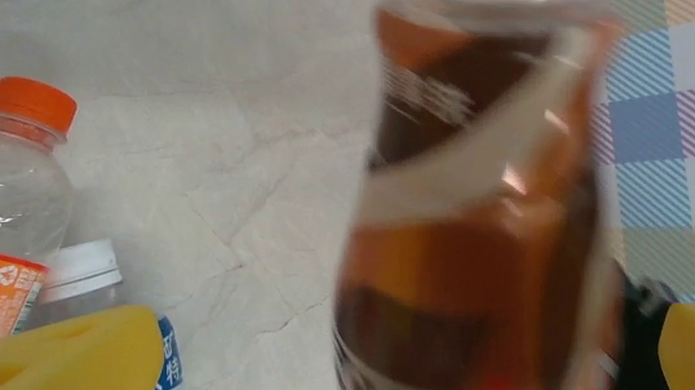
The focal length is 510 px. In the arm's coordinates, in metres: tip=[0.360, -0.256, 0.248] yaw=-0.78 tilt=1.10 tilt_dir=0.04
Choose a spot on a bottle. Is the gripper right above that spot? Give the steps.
Bottle: at (35, 111)
Where the gripper would land: (410, 331)
Error right in the picture ≈ -0.014 m
Error up in the picture ≈ 0.075 m
Picture right, in the arm's axes = (cos(yaw), sin(yaw)) = (cos(-0.78), sin(-0.78)) = (0.711, -0.703)
Picture up, in the arm's axes = (-sin(yaw), cos(yaw)) = (0.703, 0.711)
Move = error right · picture right + error up · picture up = -0.014 · (0.711, -0.703) + 0.075 · (0.703, 0.711) = (0.043, 0.063) m
Goal = tip + move = (0.360, -0.256) + (0.043, 0.063) = (0.403, -0.193) m
Length of the move = √(0.043² + 0.063²) = 0.076 m
Lined up (within 0.02 m)? 0.076 ≥ 0.02, so no
